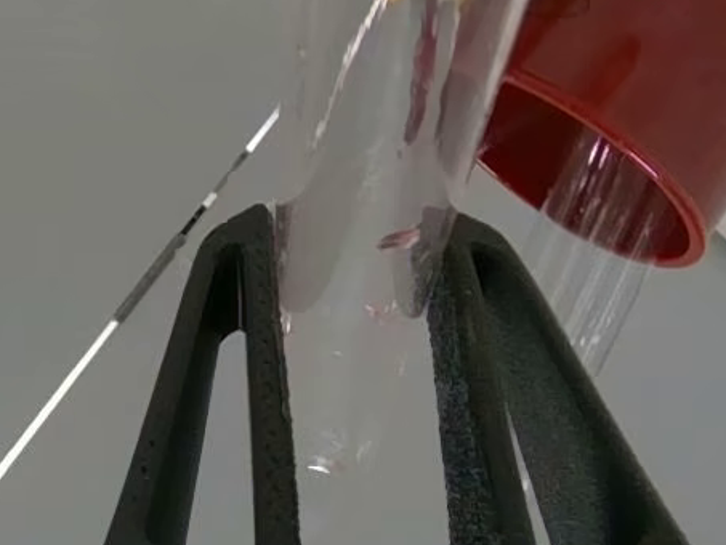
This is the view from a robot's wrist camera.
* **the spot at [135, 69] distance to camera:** 0.422 meters.
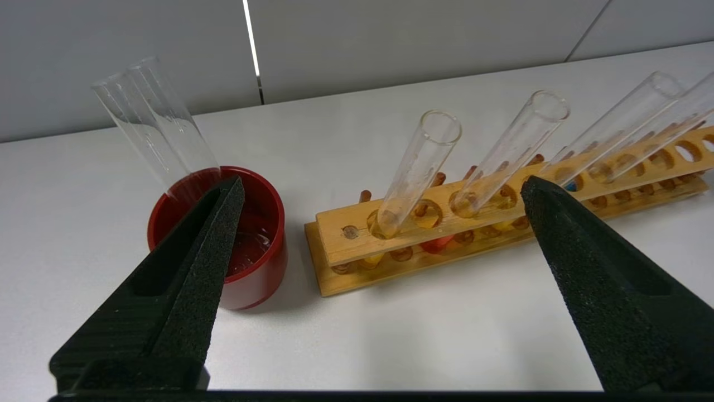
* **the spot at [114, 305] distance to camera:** 0.071 meters.
